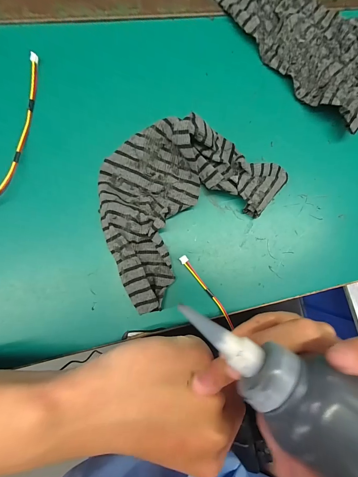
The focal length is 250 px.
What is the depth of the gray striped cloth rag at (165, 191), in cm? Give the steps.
Opposite edges: (137, 311), (285, 170)
Actual size ≈ 19.1 cm
Size in the image = sqrt((285 - 137)^2 + (311 - 170)^2) = 204 px
Distance = focal length * actual size / size in the image = 250 * 19.1 / 204 = 23.4 cm
